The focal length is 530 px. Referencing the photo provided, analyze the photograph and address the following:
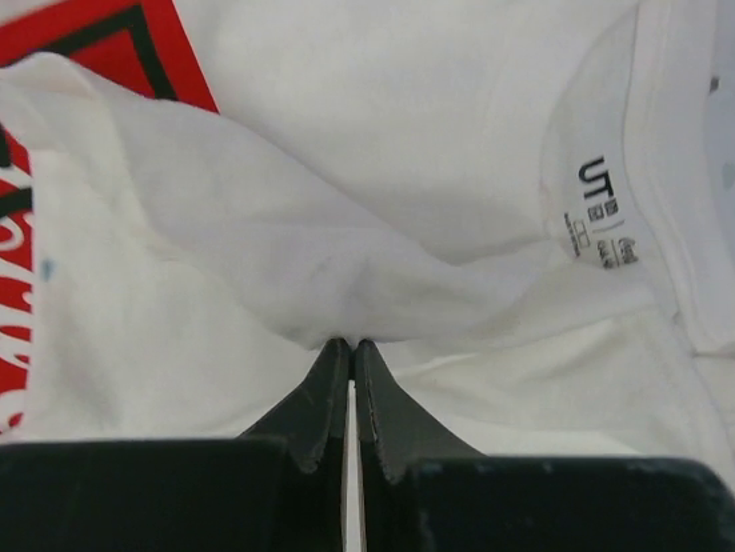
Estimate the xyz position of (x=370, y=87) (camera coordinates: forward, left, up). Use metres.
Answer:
(0.178, -0.001, 0.063)

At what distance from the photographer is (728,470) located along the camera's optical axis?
7.69 inches

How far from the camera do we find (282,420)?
0.285ft

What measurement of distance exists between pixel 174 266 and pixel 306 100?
7.6 centimetres

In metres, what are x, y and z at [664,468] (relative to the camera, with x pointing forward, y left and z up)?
(0.033, -0.019, -0.012)

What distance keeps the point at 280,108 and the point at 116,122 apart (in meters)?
0.052

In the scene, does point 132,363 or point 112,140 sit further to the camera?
point 132,363

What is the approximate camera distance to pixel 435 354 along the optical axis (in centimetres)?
20.2

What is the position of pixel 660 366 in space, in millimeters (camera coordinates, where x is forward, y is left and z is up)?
(190, -106, -33)

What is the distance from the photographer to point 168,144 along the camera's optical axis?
0.545 ft

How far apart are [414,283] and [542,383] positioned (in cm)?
6.9

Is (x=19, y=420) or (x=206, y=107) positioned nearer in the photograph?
(x=206, y=107)

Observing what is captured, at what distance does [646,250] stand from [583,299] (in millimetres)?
34

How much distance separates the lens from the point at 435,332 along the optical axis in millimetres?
187

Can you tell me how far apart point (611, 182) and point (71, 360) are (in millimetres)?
214

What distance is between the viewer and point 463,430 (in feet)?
0.697

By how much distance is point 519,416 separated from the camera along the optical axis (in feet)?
0.670

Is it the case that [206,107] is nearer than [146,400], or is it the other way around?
[206,107]

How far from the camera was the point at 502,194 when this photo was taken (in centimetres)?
19.0

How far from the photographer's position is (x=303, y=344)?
185 millimetres

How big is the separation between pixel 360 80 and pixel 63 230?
11.8cm
